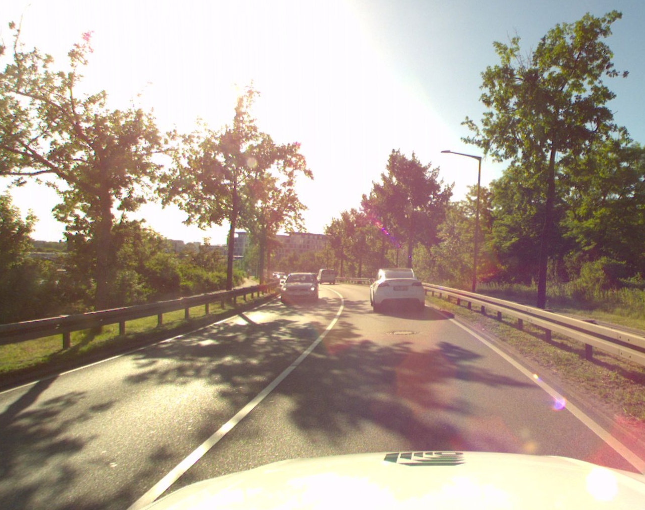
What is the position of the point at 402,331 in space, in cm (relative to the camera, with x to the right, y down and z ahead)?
(204, 187, 1175)

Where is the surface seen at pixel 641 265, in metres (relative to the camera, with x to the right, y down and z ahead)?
(25.22, 0.77, 34.04)

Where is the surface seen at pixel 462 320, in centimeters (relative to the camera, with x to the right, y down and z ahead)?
(419, 191, 1369)

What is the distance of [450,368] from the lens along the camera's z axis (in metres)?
7.15

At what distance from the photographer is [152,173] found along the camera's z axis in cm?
1272

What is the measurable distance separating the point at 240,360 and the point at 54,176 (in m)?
7.91

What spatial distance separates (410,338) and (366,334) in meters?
1.28

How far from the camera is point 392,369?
24.2 ft

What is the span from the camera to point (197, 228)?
24131 millimetres

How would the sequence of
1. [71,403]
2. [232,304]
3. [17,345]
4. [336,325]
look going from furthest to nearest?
1. [232,304]
2. [336,325]
3. [17,345]
4. [71,403]

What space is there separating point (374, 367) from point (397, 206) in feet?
103

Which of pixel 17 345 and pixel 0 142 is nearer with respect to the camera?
pixel 17 345

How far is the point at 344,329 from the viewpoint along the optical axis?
12699 mm

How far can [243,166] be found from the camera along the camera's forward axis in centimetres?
2166

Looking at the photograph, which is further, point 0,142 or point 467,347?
point 0,142

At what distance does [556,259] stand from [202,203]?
75.6 feet

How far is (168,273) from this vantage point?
2648 cm

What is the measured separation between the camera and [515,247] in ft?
128

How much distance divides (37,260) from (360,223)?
44638 millimetres

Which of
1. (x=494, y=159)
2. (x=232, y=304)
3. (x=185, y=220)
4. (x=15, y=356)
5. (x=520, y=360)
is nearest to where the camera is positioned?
(x=520, y=360)

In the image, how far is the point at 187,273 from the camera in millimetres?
31447

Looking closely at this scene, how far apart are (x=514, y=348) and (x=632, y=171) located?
32.6 m

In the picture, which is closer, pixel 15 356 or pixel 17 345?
pixel 15 356
